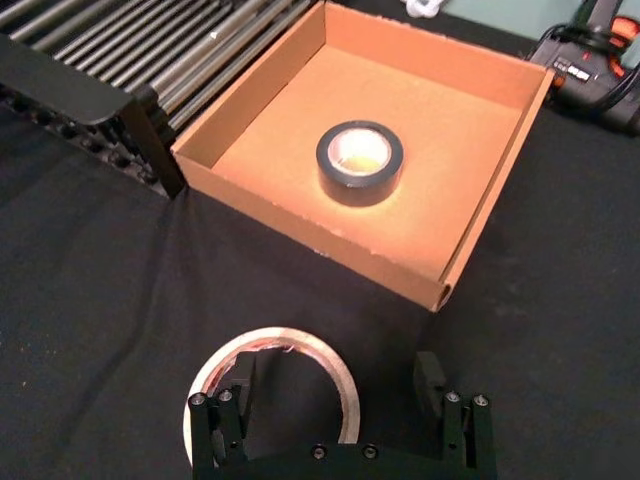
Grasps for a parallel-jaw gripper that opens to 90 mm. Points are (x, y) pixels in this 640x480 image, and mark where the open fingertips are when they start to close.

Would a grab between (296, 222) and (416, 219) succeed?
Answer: No

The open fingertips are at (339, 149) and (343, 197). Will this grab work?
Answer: No

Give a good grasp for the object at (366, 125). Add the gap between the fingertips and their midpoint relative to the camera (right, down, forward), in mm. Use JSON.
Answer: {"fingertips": [[303, 169], [415, 173]], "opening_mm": 81, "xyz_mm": [26, -54, 286]}

